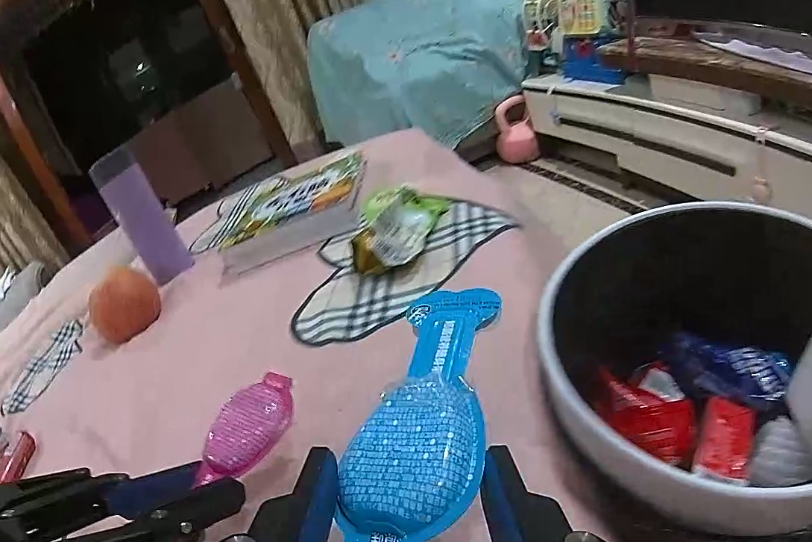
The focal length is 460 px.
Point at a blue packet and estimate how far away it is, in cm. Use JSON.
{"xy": [422, 441], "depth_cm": 12.0}
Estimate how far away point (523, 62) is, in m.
1.444
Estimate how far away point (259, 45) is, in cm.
194.0
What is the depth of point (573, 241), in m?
1.170
